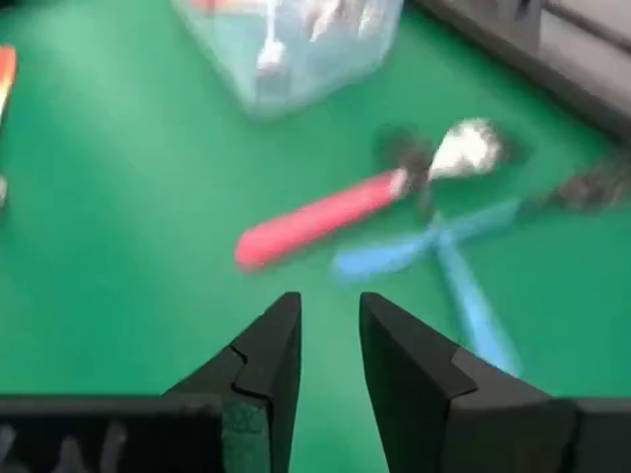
Question: What's the distance to the spot at <422, 163> from the camera position? Answer in a sentence.
Answer: The picture puts the spot at <422, 163> at a depth of 266 mm.

Question: Distance of the spot at <183, 124> from the lens? Answer in a sentence.
Answer: Along the camera's viewing axis, the spot at <183, 124> is 305 mm out.

Question: Tell me the distance from the viewpoint to the spot at <88, 309>. Answer in a sentence.
Answer: The camera's distance to the spot at <88, 309> comes out to 240 mm.

Question: Need the farther of the spot at <567, 154> and the spot at <404, 436> from the camera. Answer in a sentence.
Answer: Between the spot at <404, 436> and the spot at <567, 154>, the one that lies farther from the camera is the spot at <567, 154>.

Question: How far is the spot at <226, 351> from where the picture was taken? Answer in a sentence.
Answer: Seen from the camera, the spot at <226, 351> lies at a depth of 72 mm.

